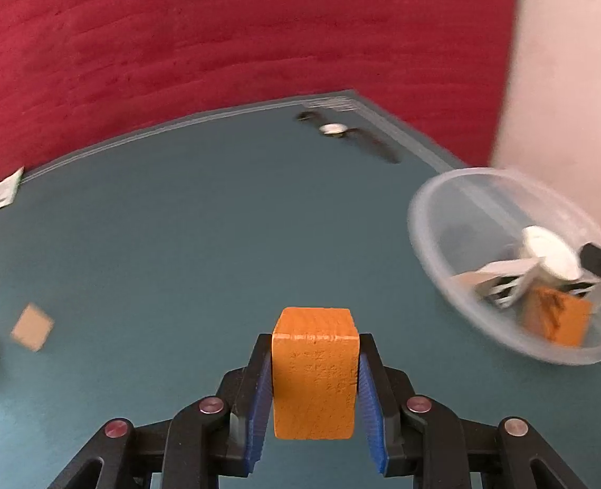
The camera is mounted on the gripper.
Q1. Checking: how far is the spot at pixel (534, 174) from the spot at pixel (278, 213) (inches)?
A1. About 31.9 inches

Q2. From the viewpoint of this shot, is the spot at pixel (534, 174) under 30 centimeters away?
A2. No

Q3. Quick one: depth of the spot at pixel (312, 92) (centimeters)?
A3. About 56.3 centimeters

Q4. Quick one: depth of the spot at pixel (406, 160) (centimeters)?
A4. About 38.0 centimeters

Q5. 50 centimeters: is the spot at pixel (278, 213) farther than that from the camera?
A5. No

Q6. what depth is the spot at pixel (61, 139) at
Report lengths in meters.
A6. About 0.431 meters

